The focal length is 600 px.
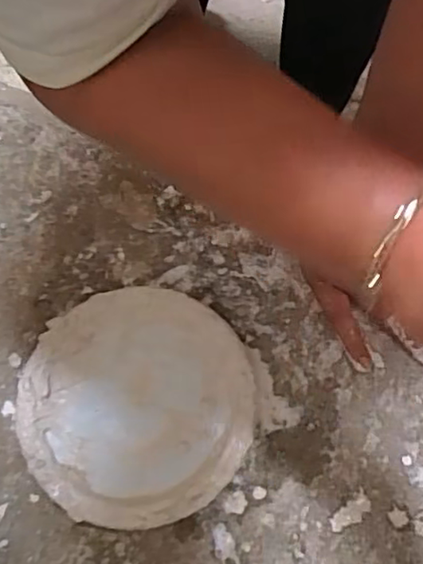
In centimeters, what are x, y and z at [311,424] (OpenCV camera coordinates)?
(7.9, 11.0, 48.3)

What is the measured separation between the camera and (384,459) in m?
0.469

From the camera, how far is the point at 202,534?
0.450m

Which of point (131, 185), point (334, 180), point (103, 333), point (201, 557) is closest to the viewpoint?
point (334, 180)

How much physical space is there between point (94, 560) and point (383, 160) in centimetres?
34.6

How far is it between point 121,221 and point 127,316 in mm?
99

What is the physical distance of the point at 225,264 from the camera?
528 mm

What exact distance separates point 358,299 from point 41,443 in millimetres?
272

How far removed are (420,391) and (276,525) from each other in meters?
0.151

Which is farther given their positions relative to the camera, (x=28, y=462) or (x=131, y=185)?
(x=131, y=185)

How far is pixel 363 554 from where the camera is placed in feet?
1.459

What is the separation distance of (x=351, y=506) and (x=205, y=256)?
0.750 ft

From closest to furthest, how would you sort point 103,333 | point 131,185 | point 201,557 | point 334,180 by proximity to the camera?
1. point 334,180
2. point 201,557
3. point 103,333
4. point 131,185

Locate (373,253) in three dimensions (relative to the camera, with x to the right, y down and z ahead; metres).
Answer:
(0.066, -0.012, 0.245)

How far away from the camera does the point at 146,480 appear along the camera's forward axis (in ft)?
1.487

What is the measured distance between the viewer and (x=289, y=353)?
0.503m

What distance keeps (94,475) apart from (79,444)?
0.025 m

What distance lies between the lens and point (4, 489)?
458 millimetres

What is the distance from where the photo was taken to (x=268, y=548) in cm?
44.7

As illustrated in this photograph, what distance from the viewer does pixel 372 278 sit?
9.92 inches

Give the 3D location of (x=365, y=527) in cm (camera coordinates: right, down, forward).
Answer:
(11.1, 17.6, 45.2)

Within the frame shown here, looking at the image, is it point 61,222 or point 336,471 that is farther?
point 61,222
